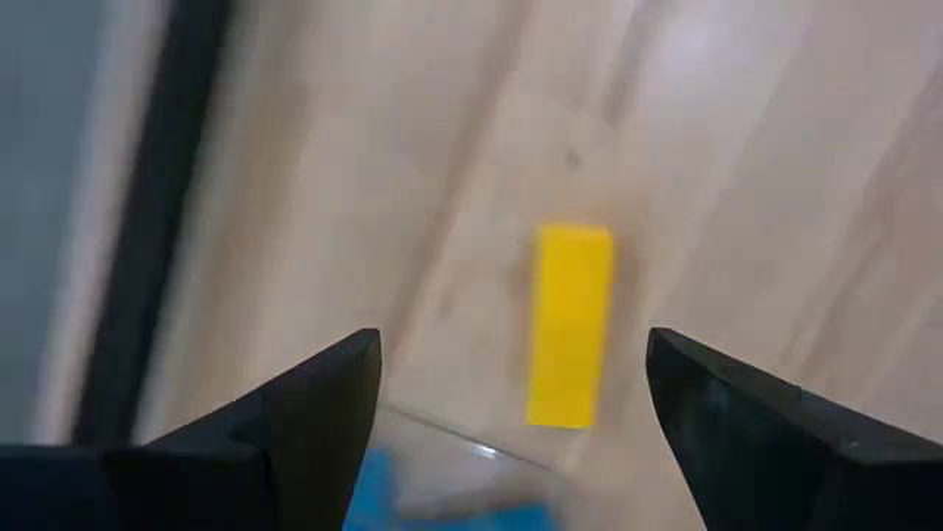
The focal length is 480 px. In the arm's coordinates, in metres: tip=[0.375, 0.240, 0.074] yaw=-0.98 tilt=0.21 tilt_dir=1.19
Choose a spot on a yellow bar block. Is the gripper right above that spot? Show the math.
Yellow bar block: pixel (572, 320)
Going straight down, the gripper lands at: (525, 282)
Error right in the image ≈ 0.017 m
Error up in the image ≈ -0.010 m
Image right, in the arm's axes = (cos(yaw), sin(yaw)) = (cos(-0.98), sin(-0.98)) = (0.557, -0.830)
Image up, in the arm's axes = (-sin(yaw), cos(yaw)) = (0.830, 0.557)
Move = error right · image right + error up · image up = 0.017 · (0.557, -0.830) + (-0.010) · (0.830, 0.557) = (0.001, -0.020) m
New position = tip + move = (0.375, 0.240) + (0.001, -0.020) = (0.376, 0.220) m
Distance to move = √(0.001² + (-0.020)²) = 0.02002 m
Lined up (within 0.02 m)? 0.02002 ≥ 0.02, so no
